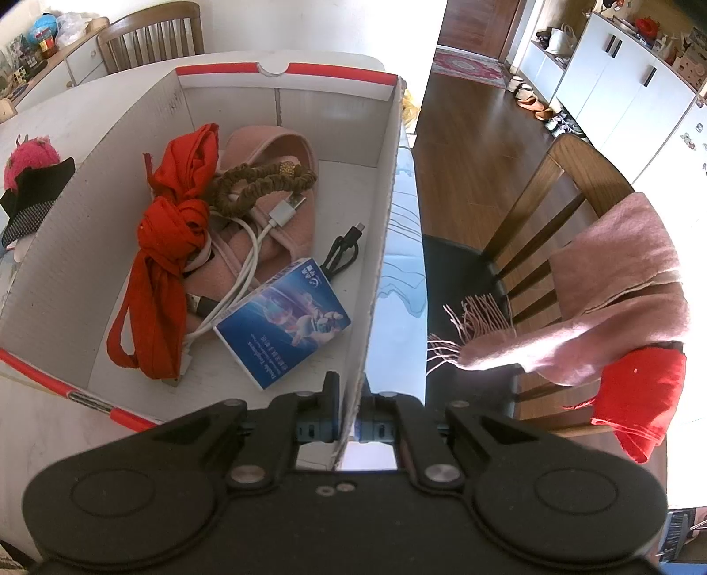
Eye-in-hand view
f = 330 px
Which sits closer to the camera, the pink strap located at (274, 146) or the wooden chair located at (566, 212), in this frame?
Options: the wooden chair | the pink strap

the pink strap

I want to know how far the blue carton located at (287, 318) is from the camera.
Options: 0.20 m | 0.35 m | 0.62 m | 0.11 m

0.20 m

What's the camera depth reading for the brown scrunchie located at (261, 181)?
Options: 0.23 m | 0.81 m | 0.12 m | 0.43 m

0.23 m

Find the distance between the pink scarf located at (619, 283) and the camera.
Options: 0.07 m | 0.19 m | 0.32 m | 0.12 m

0.32 m

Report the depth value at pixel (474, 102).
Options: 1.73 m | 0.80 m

1.73 m

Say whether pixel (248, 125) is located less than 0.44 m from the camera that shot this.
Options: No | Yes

Yes

